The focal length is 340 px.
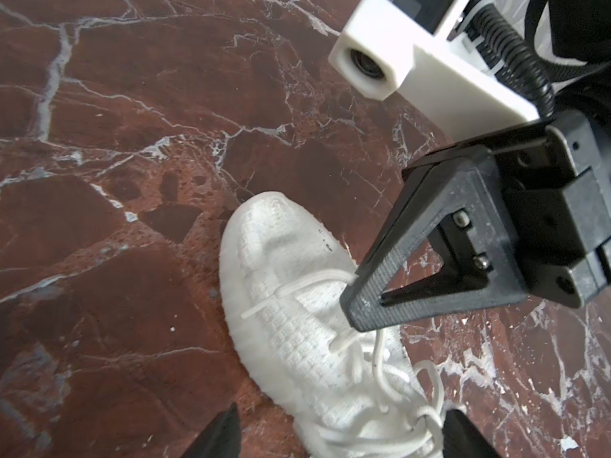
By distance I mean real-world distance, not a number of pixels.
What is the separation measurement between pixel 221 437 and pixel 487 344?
0.901 feet

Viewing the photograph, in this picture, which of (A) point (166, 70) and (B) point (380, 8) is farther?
(A) point (166, 70)

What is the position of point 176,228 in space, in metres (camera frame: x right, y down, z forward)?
(-0.073, 0.000, 0.204)

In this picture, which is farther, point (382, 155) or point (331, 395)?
point (382, 155)

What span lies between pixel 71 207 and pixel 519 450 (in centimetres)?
34.7

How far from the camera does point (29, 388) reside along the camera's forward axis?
15.0cm

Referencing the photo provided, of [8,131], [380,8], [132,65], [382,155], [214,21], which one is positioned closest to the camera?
[380,8]

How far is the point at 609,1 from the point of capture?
5.04 inches

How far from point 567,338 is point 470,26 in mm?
361

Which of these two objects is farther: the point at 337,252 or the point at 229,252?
the point at 337,252

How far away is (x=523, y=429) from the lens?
0.862 ft

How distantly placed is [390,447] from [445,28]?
168mm

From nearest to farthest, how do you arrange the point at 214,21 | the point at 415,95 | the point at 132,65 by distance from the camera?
the point at 415,95
the point at 132,65
the point at 214,21

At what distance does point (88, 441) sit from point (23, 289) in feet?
0.224

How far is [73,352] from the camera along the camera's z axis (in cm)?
16.1

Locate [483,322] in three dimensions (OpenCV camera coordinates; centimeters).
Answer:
(16.5, 8.1, 29.4)

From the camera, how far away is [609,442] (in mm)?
308

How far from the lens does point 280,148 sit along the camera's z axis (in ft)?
0.875

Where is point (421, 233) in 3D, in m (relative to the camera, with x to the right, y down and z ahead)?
(0.050, 0.002, 0.140)

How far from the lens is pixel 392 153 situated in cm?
33.4

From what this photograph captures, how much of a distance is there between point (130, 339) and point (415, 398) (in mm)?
140

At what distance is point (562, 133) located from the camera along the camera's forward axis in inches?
4.36

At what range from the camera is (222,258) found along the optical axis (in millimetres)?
191
